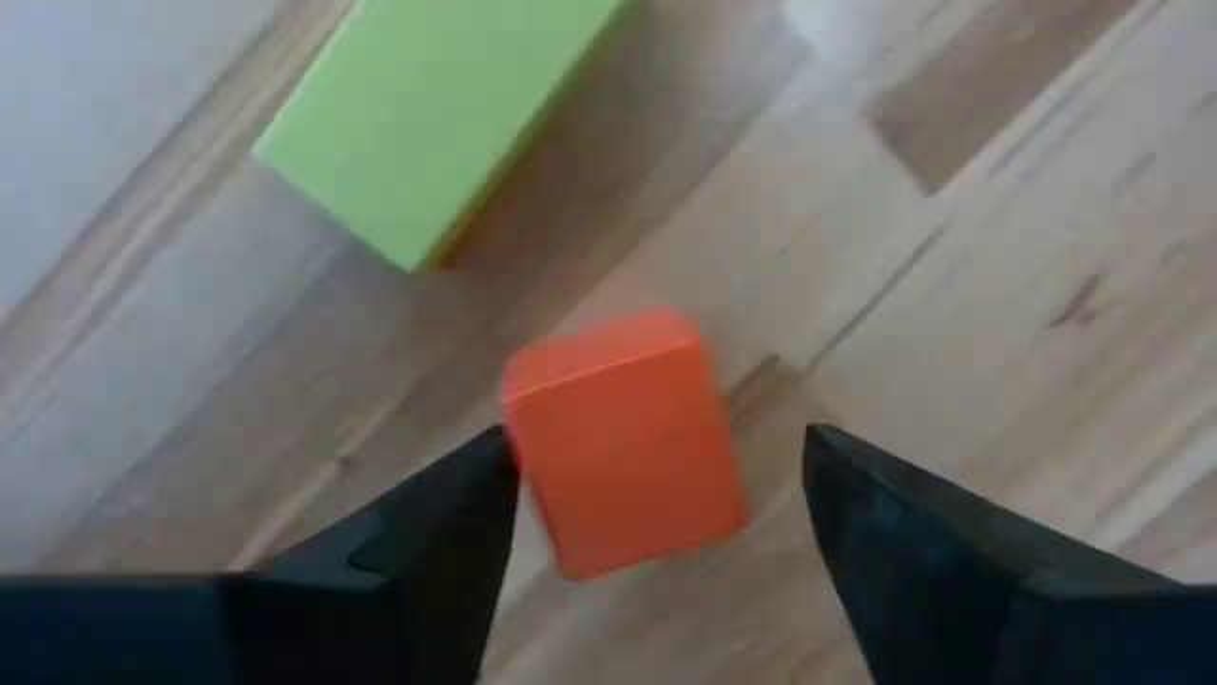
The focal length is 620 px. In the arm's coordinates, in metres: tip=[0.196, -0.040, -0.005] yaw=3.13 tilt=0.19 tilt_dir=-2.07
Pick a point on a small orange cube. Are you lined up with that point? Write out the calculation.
Small orange cube: pixel (624, 442)
Where the gripper would land: (669, 455)
Error right in the picture ≈ -0.010 m
Error up in the picture ≈ 0.011 m
Picture right, in the arm's axes = (cos(yaw), sin(yaw)) = (cos(3.13), sin(3.13)) = (-1.000, 0.012)
Picture up, in the arm's axes = (-sin(yaw), cos(yaw)) = (-0.012, -1.000)
Move = error right × picture right + error up × picture up = -0.010 × (-1.000, 0.012) + 0.011 × (-0.012, -1.000) = (0.010, -0.011) m
Goal = tip + move = (0.196, -0.040) + (0.010, -0.011) = (0.206, -0.051) m
Length of the move = √(0.010² + (-0.011)²) = 0.015 m
Lined up (within 0.02 m)? 0.015 < 0.02, so yes
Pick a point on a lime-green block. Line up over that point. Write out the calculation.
Lime-green block: pixel (428, 105)
Where the gripper would land: (669, 455)
Error right in the picture ≈ -0.037 m
Error up in the picture ≈ 0.058 m
Picture right, in the arm's axes = (cos(yaw), sin(yaw)) = (cos(3.13), sin(3.13)) = (-1.000, 0.012)
Picture up, in the arm's axes = (-sin(yaw), cos(yaw)) = (-0.012, -1.000)
Move = error right × picture right + error up × picture up = -0.037 × (-1.000, 0.012) + 0.058 × (-0.012, -1.000) = (0.036, -0.058) m
Goal = tip + move = (0.196, -0.040) + (0.036, -0.058) = (0.232, -0.098) m
Length of the move = √(0.036² + (-0.058)²) = 0.068 m
Lined up before the move (within 0.02 m)? 0.068 ≥ 0.02, so no
